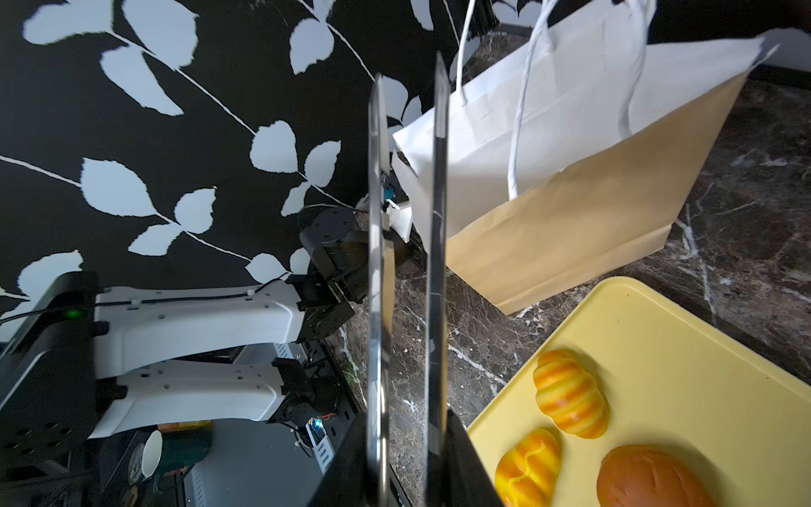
### Determine the axial distance between the fingertips and the tray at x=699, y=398.
~0.147 m

### Sideways distance, fingertips to the tray?
0.313 m to the right

